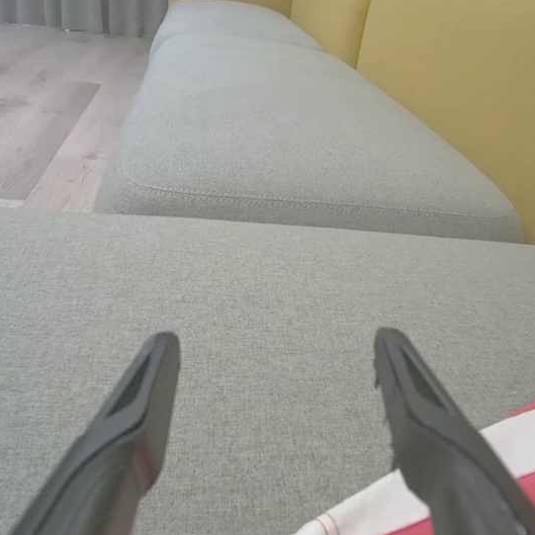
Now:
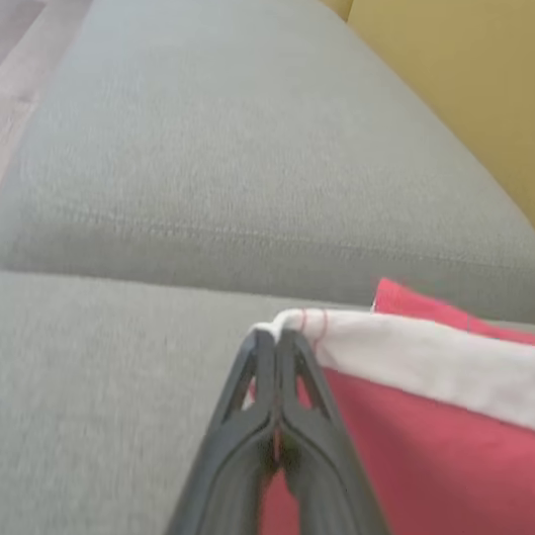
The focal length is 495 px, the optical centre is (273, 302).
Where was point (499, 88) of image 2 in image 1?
[473, 97]
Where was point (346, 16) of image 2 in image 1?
[354, 64]
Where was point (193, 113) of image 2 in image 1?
[232, 128]
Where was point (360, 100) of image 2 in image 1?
[359, 115]
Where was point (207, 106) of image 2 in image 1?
[242, 123]
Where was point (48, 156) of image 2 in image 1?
[135, 159]
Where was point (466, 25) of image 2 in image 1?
[446, 54]
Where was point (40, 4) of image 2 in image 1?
[96, 85]
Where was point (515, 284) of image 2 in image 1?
[485, 229]
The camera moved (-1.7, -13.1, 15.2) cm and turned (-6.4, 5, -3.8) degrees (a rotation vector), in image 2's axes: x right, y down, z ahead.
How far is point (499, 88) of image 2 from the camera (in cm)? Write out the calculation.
In image 1: (473, 97)
Lens distortion: small
With the camera's turn undone = (473, 97) rotated by (6.4, -5, 3.8) degrees = (448, 50)
Disparity in x = 448 - 499 = -51 px
Pixels from centre = 448 - 273 = 175 px
Depth = (focal length × move right - pixels from centre × move ahead) / disparity = (495 × (-1.7) - 175 × 15.2) / (-51) = (-841.5 - 2660) / (-51) = -3501.5 / (-51) = 68.7 cm
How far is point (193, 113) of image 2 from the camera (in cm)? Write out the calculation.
In image 1: (232, 128)
Lens distortion: small
With the camera's turn undone = (232, 128) rotated by (6.4, -5, 3.8) degrees = (199, 57)
Disparity in y = 57 - 113 = -56 px
Pixels from centre = 57 - 302 = -245 px
Depth = (focal length × move down - pixels from centre × move ahead) / disparity = (495 × (-13.1) - (-245) × 15.2) / (-56) = (-6484.5 - (-3724)) / (-56) = -2760.5 / (-56) = 49.3 cm
